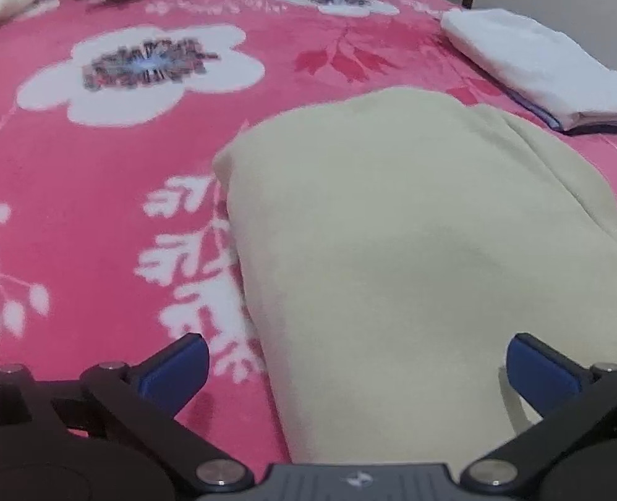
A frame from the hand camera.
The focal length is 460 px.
### Depth ordering question: the pink flowered blanket seen at (44, 191) in front of the cream garment seen at (415, 252) relative to the camera? Reply YES or NO.
NO

### Determine the additional camera distance of the spot at pixel (76, 132) over the spot at pixel (10, 309). (Unit: mm)
127

### What is the distance between the camera and the spot at pixel (249, 6), in mm?
599

### Roughly how much farther back than the spot at pixel (522, 413) is the spot at pixel (57, 328), in mm?
58

### Is the spot at pixel (1, 73) less than 200mm from the camera? Reply YES or NO.
NO

### the camera and the spot at pixel (224, 419) more than 300mm apart? Reply YES or NO.
NO

### What's the as-the-crow-flies distance from the pink flowered blanket seen at (44, 191) to the spot at pixel (224, 419), in mm?
191

